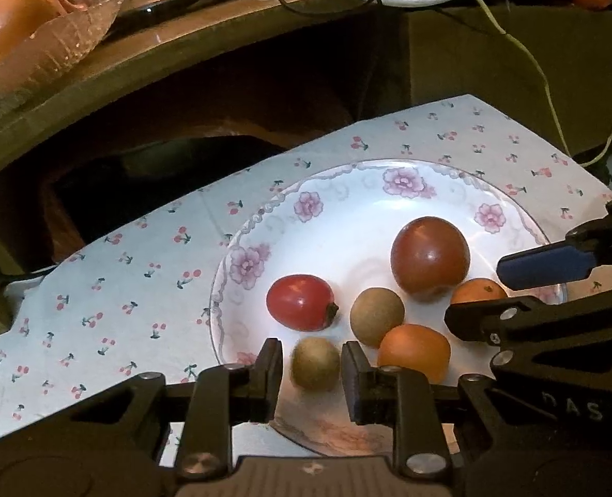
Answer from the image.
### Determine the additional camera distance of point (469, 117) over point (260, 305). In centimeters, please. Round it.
approximately 11 cm

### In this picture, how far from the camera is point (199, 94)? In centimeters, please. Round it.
approximately 33 cm

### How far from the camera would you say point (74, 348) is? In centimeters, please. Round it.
approximately 23 cm

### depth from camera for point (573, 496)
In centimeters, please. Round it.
approximately 4 cm

